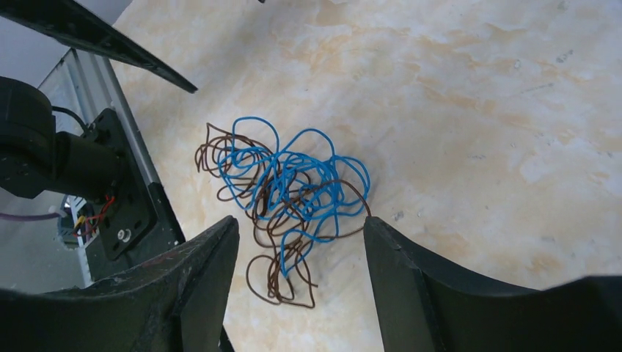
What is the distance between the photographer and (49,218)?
1.285 ft

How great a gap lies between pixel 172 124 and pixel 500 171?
0.324m

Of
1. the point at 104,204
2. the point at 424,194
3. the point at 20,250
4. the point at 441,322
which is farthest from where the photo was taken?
the point at 20,250

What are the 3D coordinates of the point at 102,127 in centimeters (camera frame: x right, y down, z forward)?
(-26.5, -6.4, 39.9)

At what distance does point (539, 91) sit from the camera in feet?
0.656

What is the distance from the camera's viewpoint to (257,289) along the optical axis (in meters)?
0.252

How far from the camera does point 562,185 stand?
18.2 centimetres

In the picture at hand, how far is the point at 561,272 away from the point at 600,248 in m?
0.023

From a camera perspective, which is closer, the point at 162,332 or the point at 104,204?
the point at 162,332

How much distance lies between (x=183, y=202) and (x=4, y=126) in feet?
0.491

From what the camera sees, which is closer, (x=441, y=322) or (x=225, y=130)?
(x=441, y=322)

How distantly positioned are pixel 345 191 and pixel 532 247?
122 mm

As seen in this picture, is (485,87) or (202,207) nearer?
(485,87)

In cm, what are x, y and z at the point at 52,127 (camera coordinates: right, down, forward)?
(-24.2, -4.8, 29.3)

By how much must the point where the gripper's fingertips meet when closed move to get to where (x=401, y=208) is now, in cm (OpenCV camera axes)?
(6.6, 0.1, 7.0)

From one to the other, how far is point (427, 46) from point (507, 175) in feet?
0.376

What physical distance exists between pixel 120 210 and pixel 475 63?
359mm

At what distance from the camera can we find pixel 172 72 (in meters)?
0.169

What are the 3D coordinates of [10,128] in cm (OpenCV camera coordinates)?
(-24.2, -4.0, 25.3)

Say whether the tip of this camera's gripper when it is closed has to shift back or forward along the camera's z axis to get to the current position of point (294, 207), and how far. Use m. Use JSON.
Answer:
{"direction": "forward", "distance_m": 0.097}

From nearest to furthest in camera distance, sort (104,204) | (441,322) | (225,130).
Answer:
1. (441,322)
2. (225,130)
3. (104,204)

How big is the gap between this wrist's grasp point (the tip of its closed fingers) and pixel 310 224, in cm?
9.9

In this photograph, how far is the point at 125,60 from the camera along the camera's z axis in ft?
0.504

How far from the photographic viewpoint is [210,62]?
356 millimetres

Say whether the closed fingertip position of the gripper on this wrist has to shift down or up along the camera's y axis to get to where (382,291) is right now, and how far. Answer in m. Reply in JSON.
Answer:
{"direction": "down", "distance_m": 0.021}

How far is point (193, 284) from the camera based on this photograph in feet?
0.291

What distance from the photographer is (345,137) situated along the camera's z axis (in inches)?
9.98
